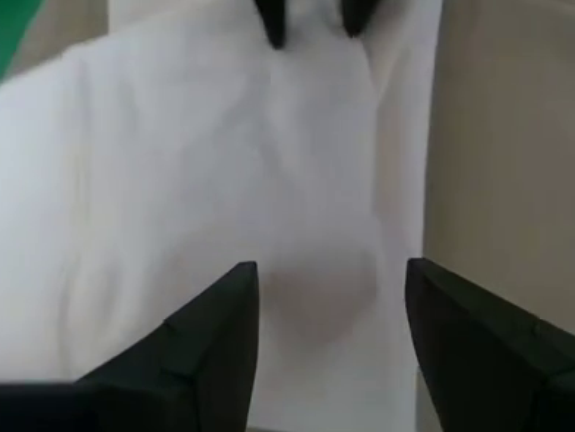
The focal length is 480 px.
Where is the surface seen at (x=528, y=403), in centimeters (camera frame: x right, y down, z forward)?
(3.2, 2.5, 6.3)

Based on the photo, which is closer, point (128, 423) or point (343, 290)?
point (128, 423)

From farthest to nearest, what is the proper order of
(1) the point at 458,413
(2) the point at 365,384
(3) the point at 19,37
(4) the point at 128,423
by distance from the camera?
(3) the point at 19,37 → (2) the point at 365,384 → (1) the point at 458,413 → (4) the point at 128,423

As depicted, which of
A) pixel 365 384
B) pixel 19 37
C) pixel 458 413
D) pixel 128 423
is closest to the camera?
pixel 128 423

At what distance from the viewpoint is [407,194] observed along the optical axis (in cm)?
13.5

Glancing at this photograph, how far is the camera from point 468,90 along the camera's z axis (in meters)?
0.143

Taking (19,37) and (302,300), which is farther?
(19,37)

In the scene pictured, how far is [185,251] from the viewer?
134 millimetres

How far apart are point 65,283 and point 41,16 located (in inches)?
4.33

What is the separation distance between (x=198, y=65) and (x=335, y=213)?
0.063 meters

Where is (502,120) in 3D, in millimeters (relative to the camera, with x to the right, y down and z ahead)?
(64, -28, 141)

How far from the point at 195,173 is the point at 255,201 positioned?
0.020m

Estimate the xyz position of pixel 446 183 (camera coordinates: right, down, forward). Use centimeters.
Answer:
(4.7, -1.0, 14.1)

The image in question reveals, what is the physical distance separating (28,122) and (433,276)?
0.132 meters

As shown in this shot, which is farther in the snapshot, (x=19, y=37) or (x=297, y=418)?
(x=19, y=37)

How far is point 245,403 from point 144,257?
60 mm

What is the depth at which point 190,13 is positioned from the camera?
0.488ft

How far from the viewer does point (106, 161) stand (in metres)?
0.143

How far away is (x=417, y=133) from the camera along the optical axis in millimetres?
137

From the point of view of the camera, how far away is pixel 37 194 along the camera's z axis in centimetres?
14.3

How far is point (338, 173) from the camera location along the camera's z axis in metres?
0.134

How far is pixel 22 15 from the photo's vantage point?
0.259 metres

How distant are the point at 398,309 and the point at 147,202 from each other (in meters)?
0.078
